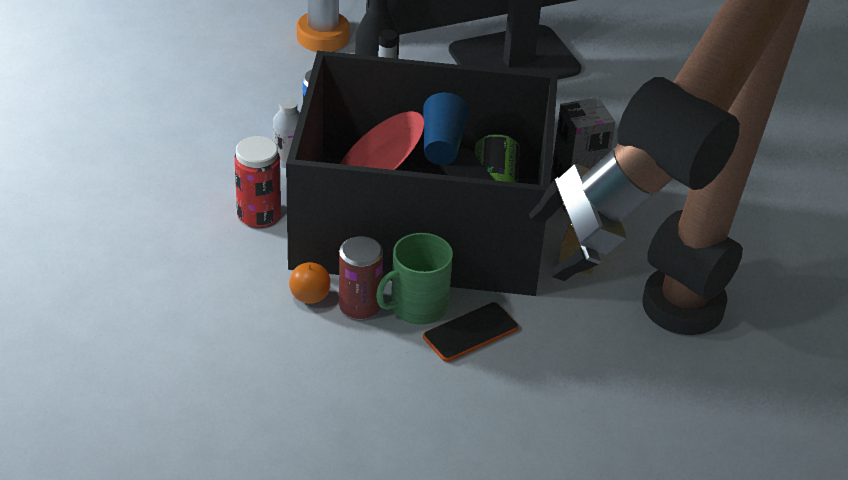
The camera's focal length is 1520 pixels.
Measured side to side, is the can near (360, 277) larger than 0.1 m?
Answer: No
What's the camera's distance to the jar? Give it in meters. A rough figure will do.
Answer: 2.4
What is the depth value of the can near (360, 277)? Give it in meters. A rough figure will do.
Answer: 2.3
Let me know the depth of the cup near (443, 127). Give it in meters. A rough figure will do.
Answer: 2.4
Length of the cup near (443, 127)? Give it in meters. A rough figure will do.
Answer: 0.1
